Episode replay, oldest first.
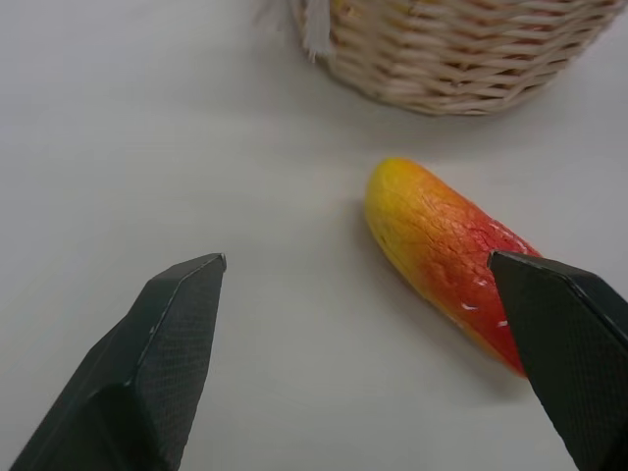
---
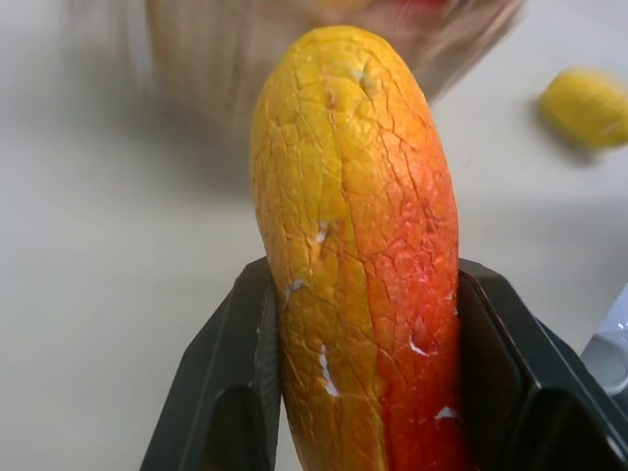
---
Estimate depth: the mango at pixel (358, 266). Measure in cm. 6.4 cm or so.
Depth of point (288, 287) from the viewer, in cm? Estimated at 6.9 cm.
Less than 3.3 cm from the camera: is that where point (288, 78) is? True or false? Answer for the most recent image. False.
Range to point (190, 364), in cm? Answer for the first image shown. Looks like 7.3 cm.
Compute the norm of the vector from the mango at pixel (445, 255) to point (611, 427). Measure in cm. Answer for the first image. Around 10.4 cm, point to point.
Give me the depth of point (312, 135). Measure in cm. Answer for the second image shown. It's 7.1 cm away.
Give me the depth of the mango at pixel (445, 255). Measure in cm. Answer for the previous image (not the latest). I'd say 16.3 cm.
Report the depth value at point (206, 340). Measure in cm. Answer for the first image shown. Looks like 8.4 cm.
